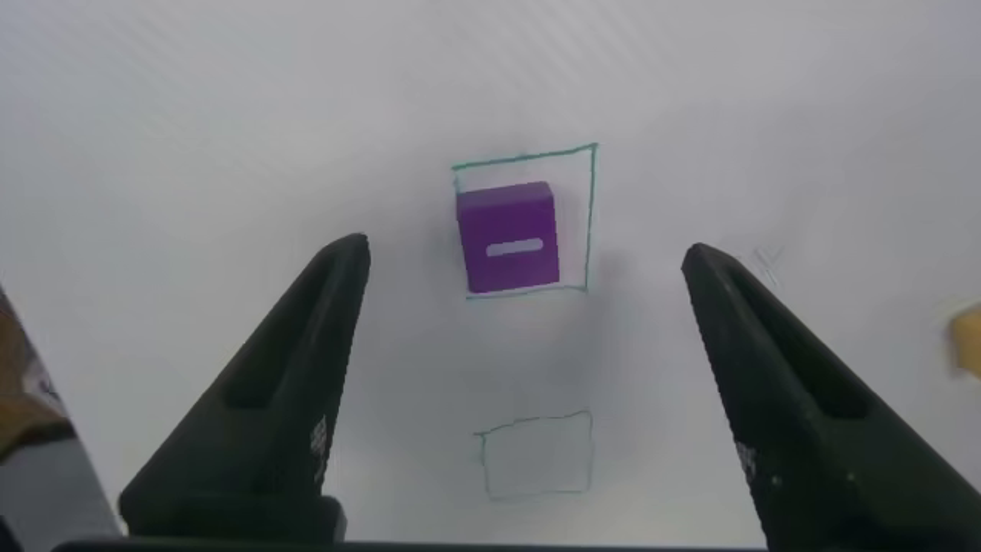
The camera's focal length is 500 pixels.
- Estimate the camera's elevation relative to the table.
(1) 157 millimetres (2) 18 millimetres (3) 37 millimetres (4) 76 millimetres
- (1) 157 millimetres
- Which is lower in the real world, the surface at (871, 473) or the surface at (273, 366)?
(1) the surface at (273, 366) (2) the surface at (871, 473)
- (1) the surface at (273, 366)
